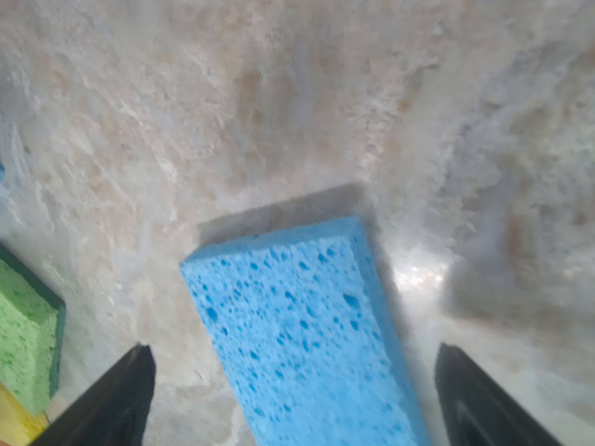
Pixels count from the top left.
Wrist image vertical direction from the gripper's centerline for the bright yellow sponge at (x=2, y=415) - down
the green sponge at (x=15, y=311) forward distance from tips along the approach axis - 0.086 metres
the blue sponge at (x=287, y=290) distance (gripper tips) - 0.023 metres
TCP advance needed to reach the bright yellow sponge at (x=2, y=415) - 0.120 metres
the bright yellow sponge at (x=2, y=415) horizontal side vs hand - left
